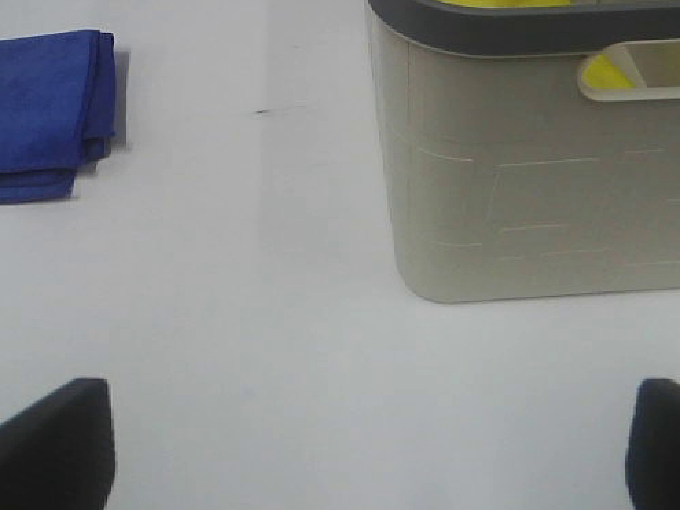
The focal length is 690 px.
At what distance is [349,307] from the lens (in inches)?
17.11

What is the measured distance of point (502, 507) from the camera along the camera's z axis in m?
0.35

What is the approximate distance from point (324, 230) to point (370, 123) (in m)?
0.12

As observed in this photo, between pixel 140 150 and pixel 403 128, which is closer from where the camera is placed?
pixel 403 128

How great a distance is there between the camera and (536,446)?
374 mm

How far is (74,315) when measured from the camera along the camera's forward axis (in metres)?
0.44

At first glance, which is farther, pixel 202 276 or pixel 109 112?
pixel 109 112

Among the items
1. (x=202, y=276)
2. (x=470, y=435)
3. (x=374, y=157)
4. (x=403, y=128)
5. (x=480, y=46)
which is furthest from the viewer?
(x=374, y=157)

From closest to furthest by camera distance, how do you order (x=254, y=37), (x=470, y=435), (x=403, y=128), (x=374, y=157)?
(x=403, y=128)
(x=470, y=435)
(x=374, y=157)
(x=254, y=37)

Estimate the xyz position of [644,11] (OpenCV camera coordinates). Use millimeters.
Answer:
(115, -92, 255)

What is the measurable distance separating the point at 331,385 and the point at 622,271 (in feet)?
0.61

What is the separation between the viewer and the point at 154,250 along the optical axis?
469mm

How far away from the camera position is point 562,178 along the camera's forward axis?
13.10 inches

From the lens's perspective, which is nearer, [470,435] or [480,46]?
[480,46]

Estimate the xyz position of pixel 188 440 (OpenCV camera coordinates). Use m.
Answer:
(-0.083, 0.102, 0.384)

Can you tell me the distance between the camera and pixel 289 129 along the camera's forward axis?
0.54 meters

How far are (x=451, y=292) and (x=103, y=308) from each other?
21.8 cm

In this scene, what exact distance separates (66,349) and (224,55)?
297 mm

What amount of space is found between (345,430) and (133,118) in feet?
1.03

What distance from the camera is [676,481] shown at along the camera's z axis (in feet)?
0.34

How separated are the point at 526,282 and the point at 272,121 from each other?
246 mm

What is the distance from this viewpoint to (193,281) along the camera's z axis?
45.2 centimetres

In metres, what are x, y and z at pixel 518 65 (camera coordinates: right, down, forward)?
(0.072, -0.076, 0.274)
